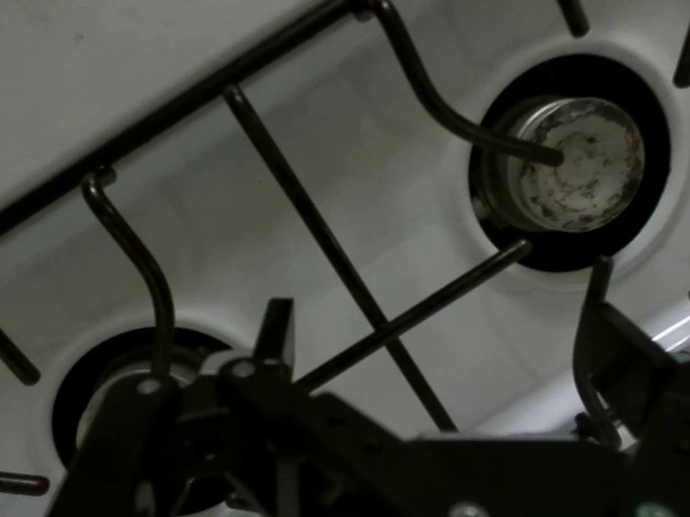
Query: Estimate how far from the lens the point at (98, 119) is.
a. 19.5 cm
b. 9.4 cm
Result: a
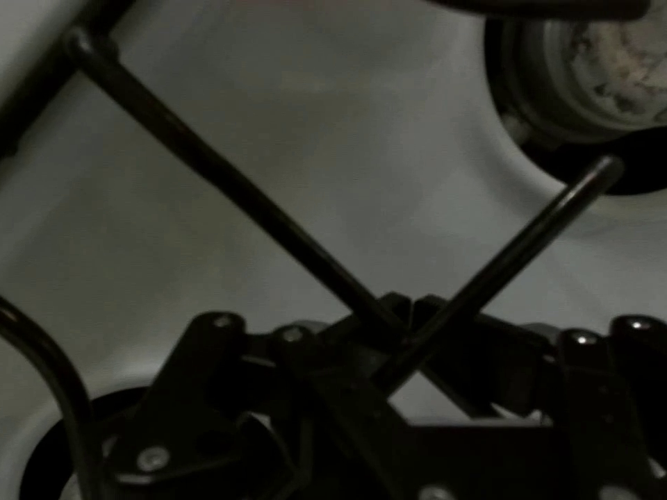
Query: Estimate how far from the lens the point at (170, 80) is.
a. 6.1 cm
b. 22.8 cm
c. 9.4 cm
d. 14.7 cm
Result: d
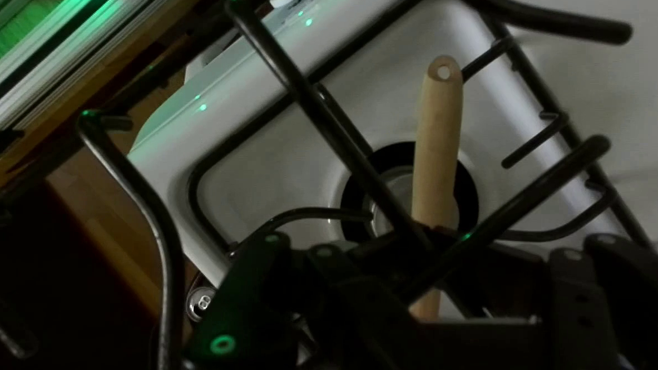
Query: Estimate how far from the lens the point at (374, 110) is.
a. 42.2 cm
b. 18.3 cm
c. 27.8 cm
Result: c
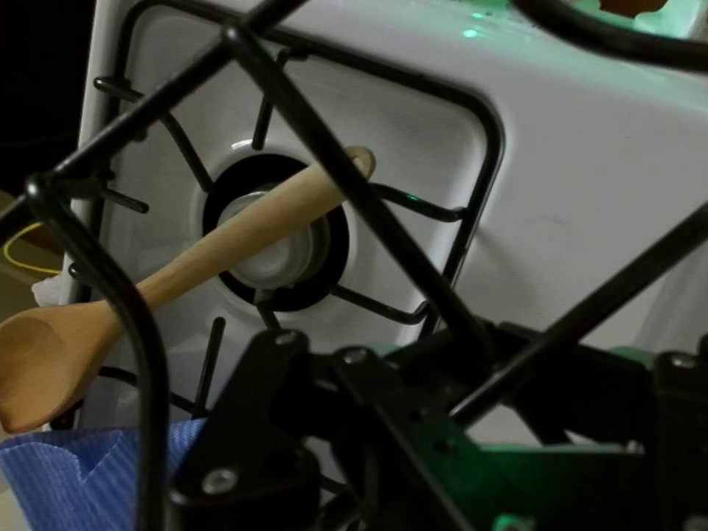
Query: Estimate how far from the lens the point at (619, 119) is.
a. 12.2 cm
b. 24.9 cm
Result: b
